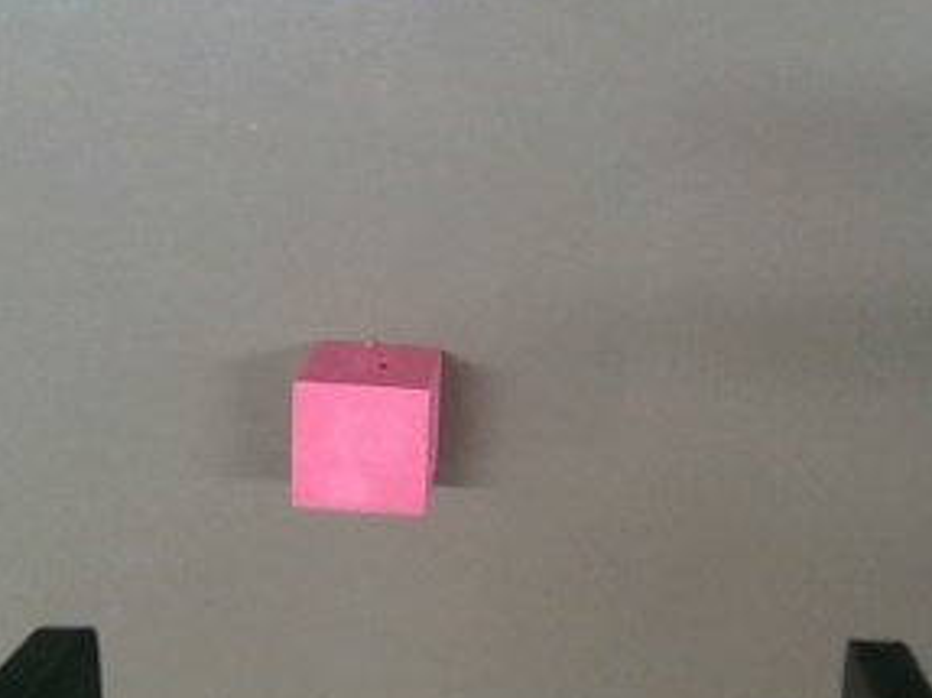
**Question:** How far does the red cube at 371,426 lie from the point of view of this shot? [centimetres]
**Answer:** 55.1

**Question:** 12 centimetres of clearance, enough for the red cube at 371,426?
**Answer:** Yes.

